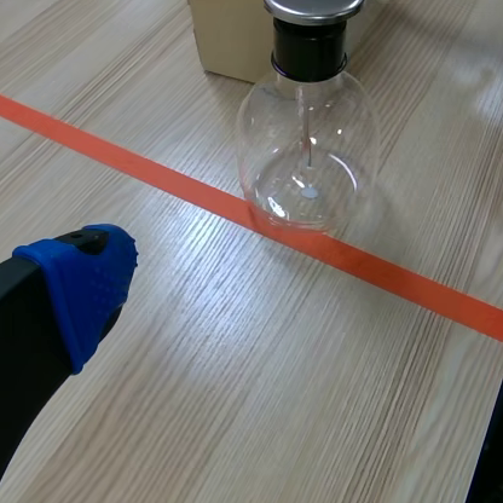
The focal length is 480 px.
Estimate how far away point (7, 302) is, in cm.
7.3
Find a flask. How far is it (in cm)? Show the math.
Position in the image: (305, 120)
Edge pixels: (247, 97), (366, 97)
Apparent size = 366 - 247 = 119 px
Actual size ≈ 7.1 cm
Distance from the camera = focal length × actual size / apparent size = 480 × 7.1 / 119 = 28.6 cm
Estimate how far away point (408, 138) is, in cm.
36.7
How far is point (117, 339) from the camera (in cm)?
29.0
